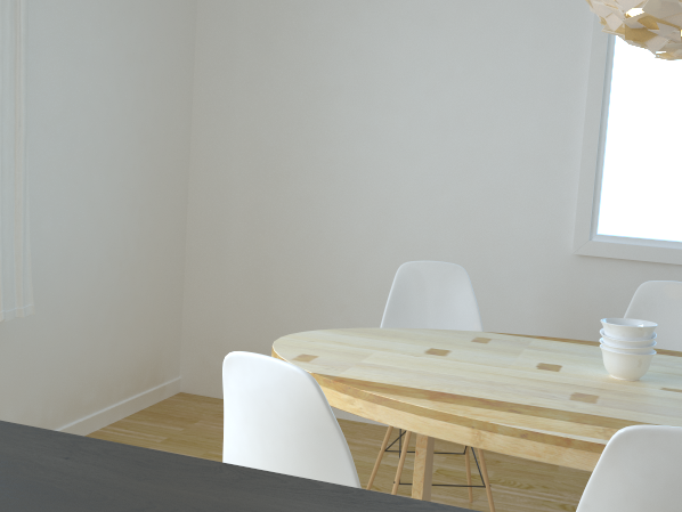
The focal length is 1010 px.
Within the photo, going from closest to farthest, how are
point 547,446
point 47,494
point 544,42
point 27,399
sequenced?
point 47,494 < point 547,446 < point 27,399 < point 544,42

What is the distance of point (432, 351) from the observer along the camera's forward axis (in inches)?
118

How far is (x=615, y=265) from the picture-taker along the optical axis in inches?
171

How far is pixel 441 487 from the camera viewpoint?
397 centimetres

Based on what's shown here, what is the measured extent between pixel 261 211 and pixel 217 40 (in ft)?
2.80

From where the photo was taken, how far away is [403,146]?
460cm

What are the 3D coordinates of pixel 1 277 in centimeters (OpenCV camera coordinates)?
(-118, 8, 348)

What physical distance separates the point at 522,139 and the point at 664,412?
2.13m

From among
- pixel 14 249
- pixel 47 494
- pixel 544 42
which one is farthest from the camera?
pixel 544 42

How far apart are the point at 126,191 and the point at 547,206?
185 centimetres

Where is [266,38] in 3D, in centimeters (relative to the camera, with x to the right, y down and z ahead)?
(-36, -103, 477)

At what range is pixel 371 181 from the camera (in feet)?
15.3

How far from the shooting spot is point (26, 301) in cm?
370

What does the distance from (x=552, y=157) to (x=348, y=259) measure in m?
1.05

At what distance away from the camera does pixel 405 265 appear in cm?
376

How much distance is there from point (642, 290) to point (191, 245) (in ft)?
7.48

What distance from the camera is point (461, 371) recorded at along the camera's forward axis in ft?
9.11

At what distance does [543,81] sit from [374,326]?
135cm

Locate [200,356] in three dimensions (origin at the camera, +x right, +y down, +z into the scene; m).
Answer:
(-0.71, 0.50, 5.05)

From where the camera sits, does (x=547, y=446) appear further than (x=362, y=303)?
No

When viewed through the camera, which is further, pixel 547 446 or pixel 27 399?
pixel 27 399

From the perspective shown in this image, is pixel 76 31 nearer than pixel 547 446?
No

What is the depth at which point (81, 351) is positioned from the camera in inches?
167
